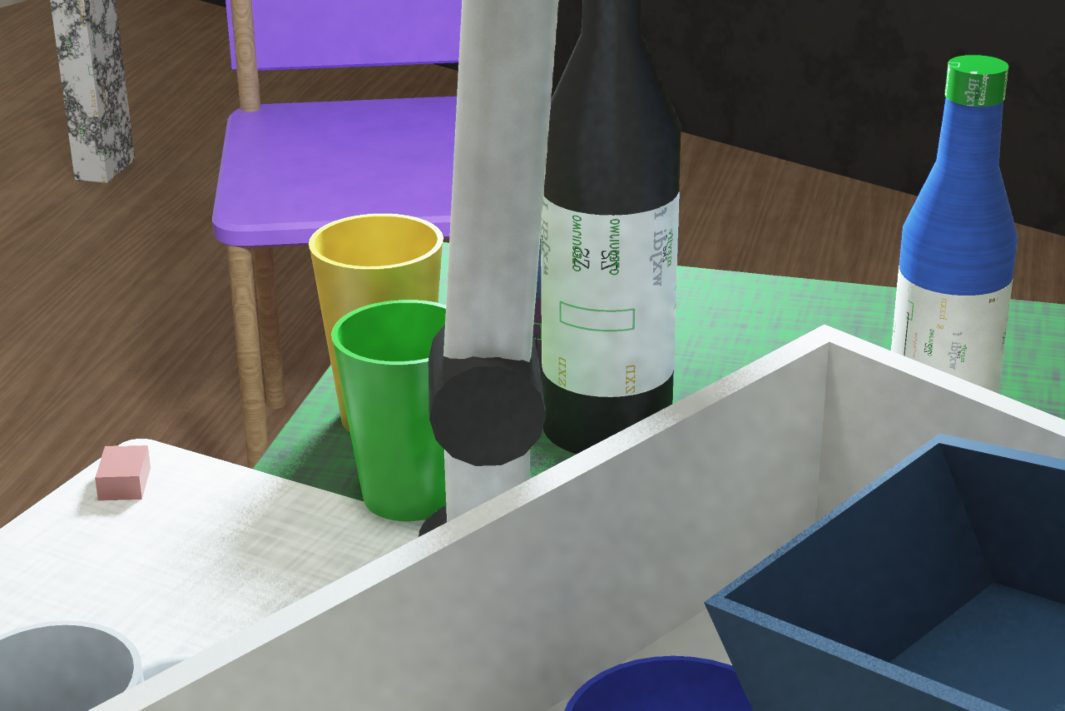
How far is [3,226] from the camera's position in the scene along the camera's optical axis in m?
3.260

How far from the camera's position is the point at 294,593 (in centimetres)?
91.7

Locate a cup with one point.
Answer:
(392,405)

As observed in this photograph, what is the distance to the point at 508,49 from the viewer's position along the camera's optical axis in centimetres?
76.8

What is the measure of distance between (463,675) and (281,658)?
4.30 inches

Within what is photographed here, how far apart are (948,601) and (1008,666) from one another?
0.054 metres

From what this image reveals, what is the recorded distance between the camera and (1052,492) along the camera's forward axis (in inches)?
27.86

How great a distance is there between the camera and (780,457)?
90.0cm

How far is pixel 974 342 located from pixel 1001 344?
0.022 m

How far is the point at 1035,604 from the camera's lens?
75.0cm

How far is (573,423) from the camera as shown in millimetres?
1028

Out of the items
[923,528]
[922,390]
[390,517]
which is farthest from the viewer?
[390,517]

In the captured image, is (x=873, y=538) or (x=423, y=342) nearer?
(x=873, y=538)

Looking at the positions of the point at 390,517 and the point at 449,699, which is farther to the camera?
the point at 390,517

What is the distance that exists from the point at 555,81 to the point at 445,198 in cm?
168.6

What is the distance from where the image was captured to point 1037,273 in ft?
9.992

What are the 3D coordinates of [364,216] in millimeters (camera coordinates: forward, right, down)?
(1051, -98, -80)

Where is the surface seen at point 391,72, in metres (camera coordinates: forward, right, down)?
(3.979, -0.309, -0.619)
